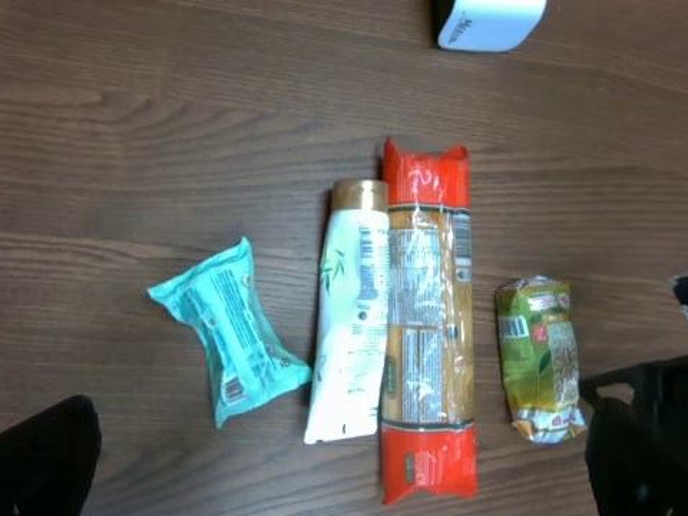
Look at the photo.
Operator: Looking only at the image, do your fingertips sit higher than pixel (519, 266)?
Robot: no
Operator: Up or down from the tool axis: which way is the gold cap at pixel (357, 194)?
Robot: down
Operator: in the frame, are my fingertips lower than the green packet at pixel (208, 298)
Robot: yes
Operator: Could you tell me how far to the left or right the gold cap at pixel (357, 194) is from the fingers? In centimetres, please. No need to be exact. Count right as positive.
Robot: +2
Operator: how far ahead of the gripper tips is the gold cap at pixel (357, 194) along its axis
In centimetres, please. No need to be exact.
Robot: 29
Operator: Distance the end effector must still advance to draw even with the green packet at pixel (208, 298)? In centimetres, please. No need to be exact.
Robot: 24
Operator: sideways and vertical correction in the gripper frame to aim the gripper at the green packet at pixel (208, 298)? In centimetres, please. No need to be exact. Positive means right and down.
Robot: [-10, +11]
